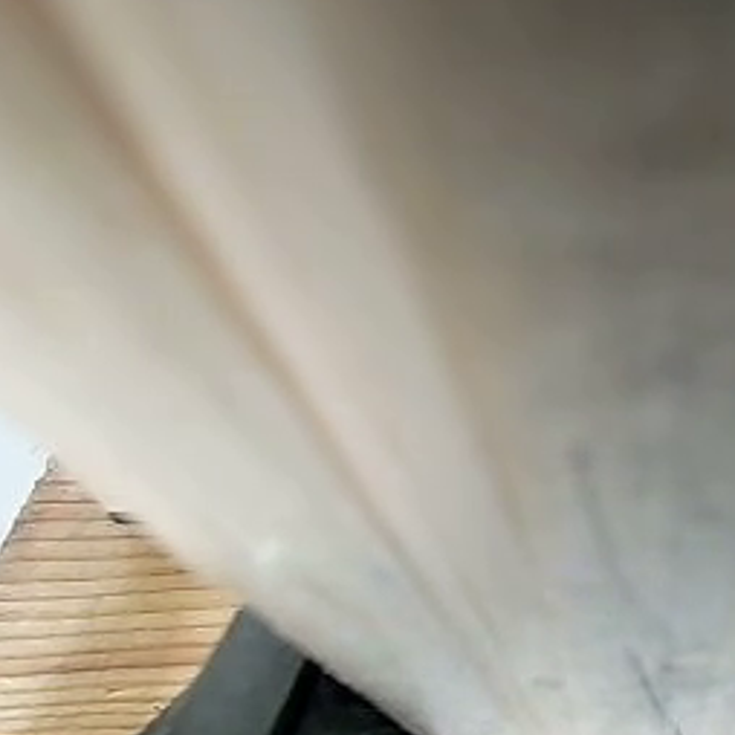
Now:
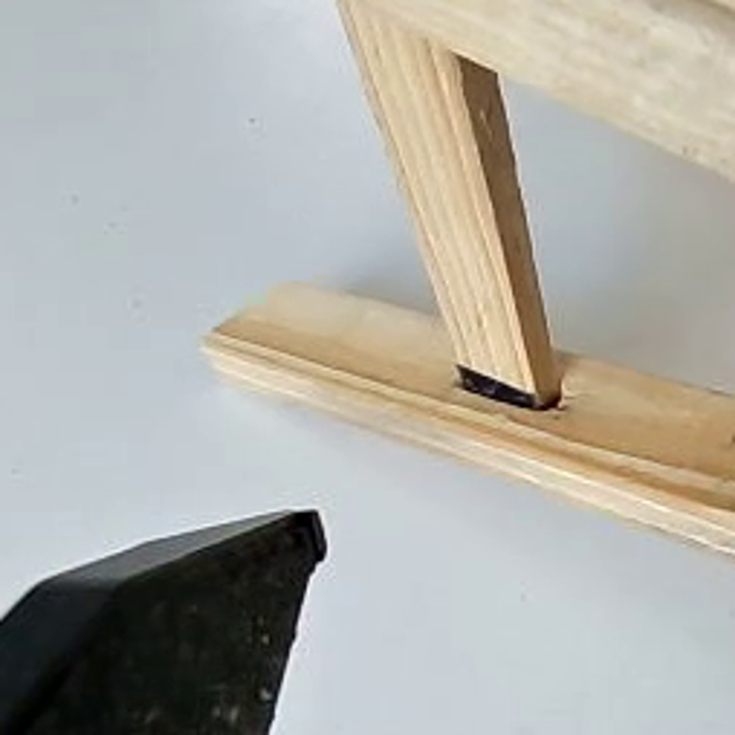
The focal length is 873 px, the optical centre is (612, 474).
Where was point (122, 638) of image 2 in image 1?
on the gripper
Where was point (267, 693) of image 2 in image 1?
on the gripper
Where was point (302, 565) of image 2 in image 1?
on the gripper
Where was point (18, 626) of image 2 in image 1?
on the gripper
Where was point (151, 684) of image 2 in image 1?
on the gripper
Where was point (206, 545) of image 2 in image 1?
on the gripper
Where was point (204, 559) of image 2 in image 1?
on the gripper
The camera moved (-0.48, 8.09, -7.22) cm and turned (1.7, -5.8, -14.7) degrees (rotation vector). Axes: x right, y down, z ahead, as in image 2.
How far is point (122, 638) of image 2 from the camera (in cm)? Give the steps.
In image 1: it moves with the camera, so can't triangulate
Depth ≈ 6.6 cm
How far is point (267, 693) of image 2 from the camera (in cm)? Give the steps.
In image 1: it moves with the camera, so can't triangulate
Depth ≈ 9.2 cm
